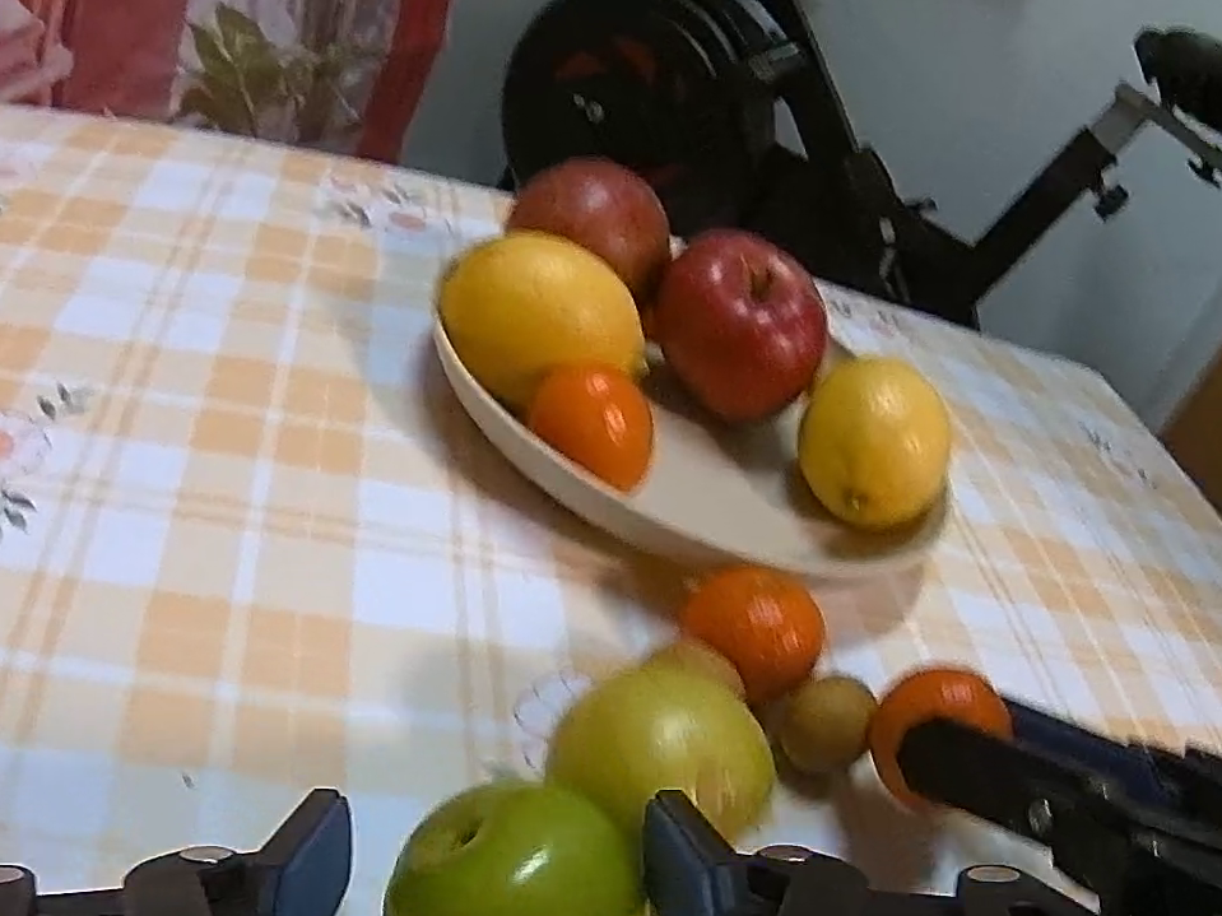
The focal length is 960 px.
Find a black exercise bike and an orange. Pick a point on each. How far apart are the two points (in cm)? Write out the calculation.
Black exercise bike: pixel (664, 73), depth ≈ 121.4 cm
Orange: pixel (749, 613), depth ≈ 23.1 cm
Gap in the image plane ≈ 77.1 cm
Depth gap = 121.4 - 23.1 = 98.3 cm
Total distance = √(gap in the image plane² + depth gap²) = √(77.1² + 98.3²) = 124.9 cm
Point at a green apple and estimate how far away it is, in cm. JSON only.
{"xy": [515, 901], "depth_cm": 13.2}
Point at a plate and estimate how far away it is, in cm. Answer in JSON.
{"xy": [720, 492], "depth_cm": 30.7}
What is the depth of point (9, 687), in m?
0.186
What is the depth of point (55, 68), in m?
0.573
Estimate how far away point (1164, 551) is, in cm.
41.1
